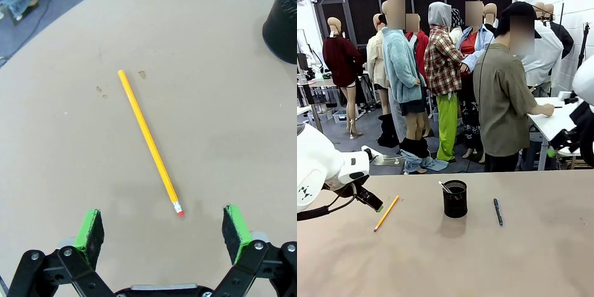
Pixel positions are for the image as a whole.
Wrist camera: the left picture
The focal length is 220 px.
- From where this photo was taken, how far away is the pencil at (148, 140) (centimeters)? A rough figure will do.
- 25 centimeters.
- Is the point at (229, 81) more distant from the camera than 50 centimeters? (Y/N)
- N.
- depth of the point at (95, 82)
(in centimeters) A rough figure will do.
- 27 centimeters.
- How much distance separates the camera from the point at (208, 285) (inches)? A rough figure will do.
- 9 inches.
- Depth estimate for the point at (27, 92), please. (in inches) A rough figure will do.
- 12 inches.
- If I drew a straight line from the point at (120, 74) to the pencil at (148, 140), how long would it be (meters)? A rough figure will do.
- 0.09 meters.
